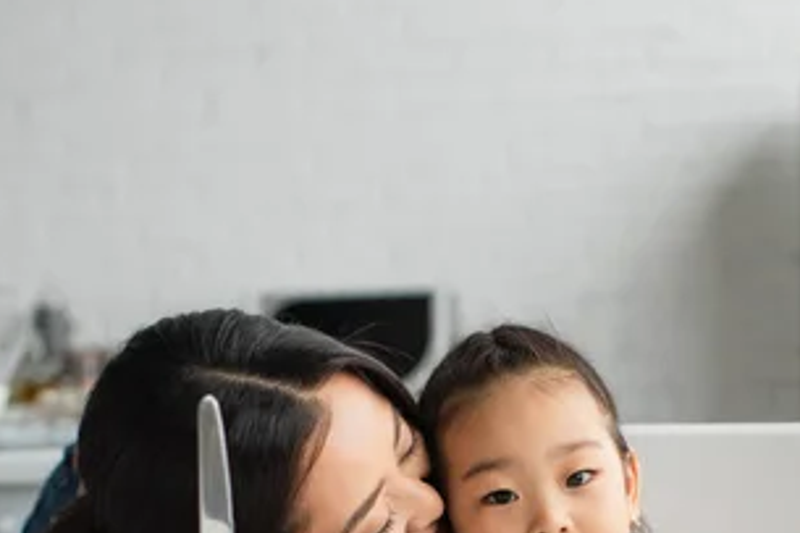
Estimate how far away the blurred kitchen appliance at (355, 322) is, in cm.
351.0
